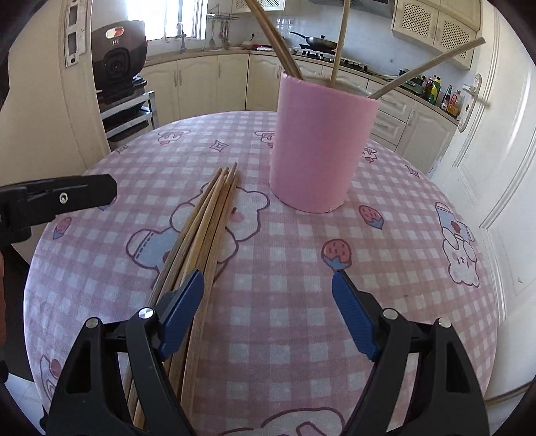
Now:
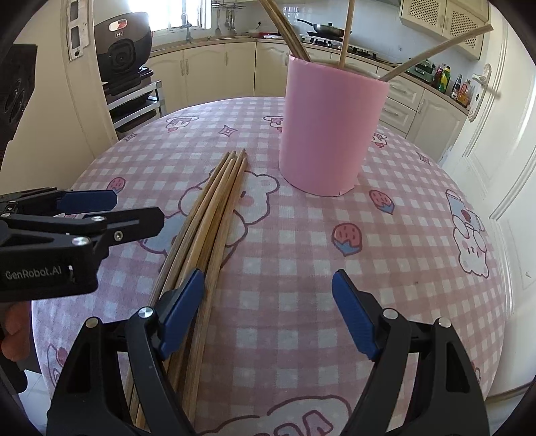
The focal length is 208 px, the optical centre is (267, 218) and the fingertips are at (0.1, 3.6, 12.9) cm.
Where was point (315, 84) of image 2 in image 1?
[306, 101]
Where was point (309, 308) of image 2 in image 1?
[300, 323]
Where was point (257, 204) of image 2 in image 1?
[248, 221]
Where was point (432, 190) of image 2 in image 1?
[422, 203]
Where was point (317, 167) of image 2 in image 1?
[307, 184]
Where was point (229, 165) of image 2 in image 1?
[221, 180]
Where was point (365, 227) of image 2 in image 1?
[355, 242]
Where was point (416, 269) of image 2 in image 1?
[406, 282]
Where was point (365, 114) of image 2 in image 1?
[355, 130]
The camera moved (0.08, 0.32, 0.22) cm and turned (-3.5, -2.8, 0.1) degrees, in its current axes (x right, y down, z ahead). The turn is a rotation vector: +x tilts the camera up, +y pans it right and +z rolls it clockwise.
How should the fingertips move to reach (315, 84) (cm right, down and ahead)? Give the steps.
In image 1: (306, 101)
Lens distortion: too large to triangulate
Depth by eye ~ 11.1 cm
Right of the camera ~ 3.1 cm
Down from the camera ~ -8.7 cm
From the fingertips = (right, down, depth) - fingertips = (3.1, -8.7, 11.1) - (0.1, 3.6, 12.9) = (3.0, -12.3, -1.8) cm
Between the fingers? no
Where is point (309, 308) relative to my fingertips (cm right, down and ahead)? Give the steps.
In image 1: (300, 323)
Lens distortion: too large to triangulate
Depth by eye ~ 11.7 cm
Right of the camera ~ 2.6 cm
Down from the camera ~ 5.5 cm
From the fingertips = (right, down, depth) - fingertips = (2.6, 5.5, 11.7) - (0.1, 3.6, 12.9) = (2.5, 1.9, -1.2) cm
Between the fingers? maybe
